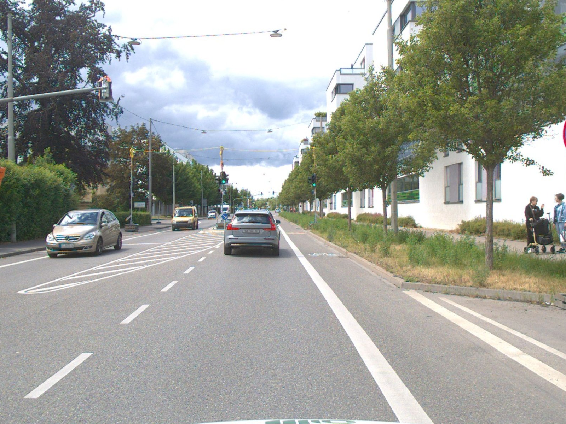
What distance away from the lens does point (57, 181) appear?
30837 millimetres

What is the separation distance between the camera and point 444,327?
7.60 meters

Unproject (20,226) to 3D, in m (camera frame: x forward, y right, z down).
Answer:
(26.69, -12.29, 0.65)

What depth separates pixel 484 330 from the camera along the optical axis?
7.35 metres

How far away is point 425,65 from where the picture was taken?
12.0 metres

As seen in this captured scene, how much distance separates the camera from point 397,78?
12021 mm

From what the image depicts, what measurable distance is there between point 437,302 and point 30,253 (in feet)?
59.0

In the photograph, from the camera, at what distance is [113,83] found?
21.4 metres

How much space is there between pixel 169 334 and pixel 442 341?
330 cm

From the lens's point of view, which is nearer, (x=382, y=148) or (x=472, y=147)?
(x=472, y=147)

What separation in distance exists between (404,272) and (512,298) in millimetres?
2933

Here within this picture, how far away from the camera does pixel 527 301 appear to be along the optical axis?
378 inches

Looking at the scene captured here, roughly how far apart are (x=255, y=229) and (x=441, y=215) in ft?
75.7

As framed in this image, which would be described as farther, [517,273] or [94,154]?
[94,154]

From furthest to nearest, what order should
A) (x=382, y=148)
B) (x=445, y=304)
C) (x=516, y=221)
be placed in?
(x=516, y=221) > (x=382, y=148) > (x=445, y=304)

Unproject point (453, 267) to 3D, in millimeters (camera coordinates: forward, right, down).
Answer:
(12332, 3671, 1139)

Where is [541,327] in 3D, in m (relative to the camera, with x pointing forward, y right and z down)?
(7.54, 3.40, 1.44)

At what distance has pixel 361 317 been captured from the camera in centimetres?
832

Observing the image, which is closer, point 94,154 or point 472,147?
point 472,147

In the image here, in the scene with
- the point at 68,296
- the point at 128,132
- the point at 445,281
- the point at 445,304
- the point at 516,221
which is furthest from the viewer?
the point at 128,132

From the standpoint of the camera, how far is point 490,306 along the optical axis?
9.15 meters

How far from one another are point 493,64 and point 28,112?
41.2 metres

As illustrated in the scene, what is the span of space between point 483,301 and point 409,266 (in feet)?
12.2
